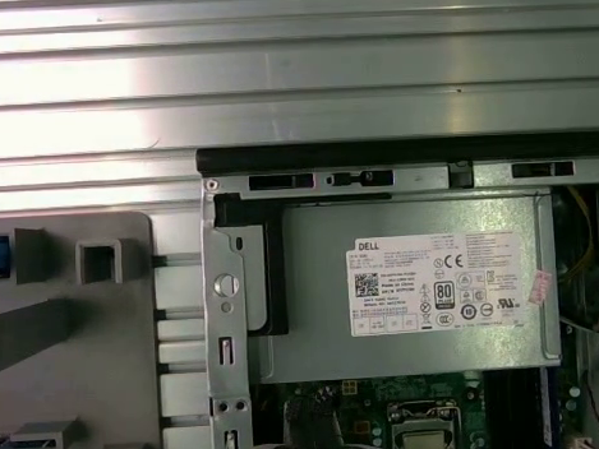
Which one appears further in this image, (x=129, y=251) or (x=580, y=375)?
(x=580, y=375)

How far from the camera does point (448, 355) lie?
0.22m

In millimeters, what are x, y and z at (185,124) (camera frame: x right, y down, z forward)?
(-85, -75, 375)

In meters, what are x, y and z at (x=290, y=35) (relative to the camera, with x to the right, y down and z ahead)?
(-0.007, -0.144, 0.382)

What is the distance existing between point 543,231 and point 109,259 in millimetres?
275

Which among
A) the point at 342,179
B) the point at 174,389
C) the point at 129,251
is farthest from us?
the point at 174,389

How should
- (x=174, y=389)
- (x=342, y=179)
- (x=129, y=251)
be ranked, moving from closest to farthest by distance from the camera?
(x=342, y=179) → (x=129, y=251) → (x=174, y=389)

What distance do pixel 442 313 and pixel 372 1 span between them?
0.870 ft

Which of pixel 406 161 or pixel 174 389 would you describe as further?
pixel 174 389

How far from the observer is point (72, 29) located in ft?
1.22

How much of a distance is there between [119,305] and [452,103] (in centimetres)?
29.2

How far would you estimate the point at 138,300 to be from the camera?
366 millimetres

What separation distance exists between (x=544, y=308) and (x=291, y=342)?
112 millimetres

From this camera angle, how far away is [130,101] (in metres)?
0.37

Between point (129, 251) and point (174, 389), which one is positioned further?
point (174, 389)

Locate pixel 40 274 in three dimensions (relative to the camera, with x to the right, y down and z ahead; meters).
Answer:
(-0.185, 0.036, 0.353)

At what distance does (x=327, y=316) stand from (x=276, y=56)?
23.4 cm

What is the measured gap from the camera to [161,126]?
37.4 cm

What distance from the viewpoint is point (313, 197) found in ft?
0.70

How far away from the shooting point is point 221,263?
0.671 ft

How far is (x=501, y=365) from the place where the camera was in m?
0.22

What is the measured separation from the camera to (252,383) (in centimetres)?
21.5

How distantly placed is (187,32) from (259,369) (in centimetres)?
27.1
